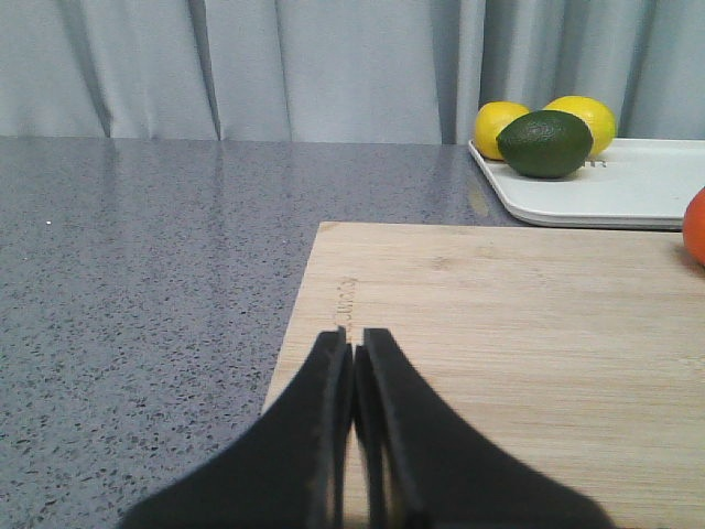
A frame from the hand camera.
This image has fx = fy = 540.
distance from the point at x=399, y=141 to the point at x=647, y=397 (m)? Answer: About 0.503 metres.
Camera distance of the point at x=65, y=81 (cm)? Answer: About 64.7 centimetres.
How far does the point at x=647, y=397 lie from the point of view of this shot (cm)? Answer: About 21.6 centimetres.
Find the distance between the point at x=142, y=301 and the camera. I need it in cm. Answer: About 31.0 centimetres.
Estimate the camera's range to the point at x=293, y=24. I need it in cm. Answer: About 62.5 centimetres.
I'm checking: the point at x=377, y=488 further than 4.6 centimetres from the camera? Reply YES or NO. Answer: YES.
